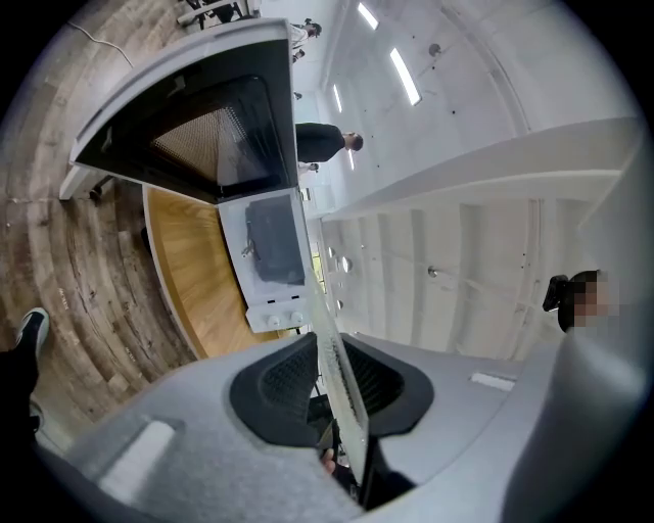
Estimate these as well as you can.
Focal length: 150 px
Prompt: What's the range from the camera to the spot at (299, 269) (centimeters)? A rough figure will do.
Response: around 45 cm

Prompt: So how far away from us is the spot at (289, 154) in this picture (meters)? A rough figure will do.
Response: around 0.21 m

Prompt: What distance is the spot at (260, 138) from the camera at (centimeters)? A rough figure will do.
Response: around 16 cm

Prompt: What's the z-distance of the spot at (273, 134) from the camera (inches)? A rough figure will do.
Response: around 6 in

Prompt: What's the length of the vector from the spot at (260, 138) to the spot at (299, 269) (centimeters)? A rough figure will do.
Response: around 35 cm

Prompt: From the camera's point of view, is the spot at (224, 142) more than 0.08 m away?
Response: yep

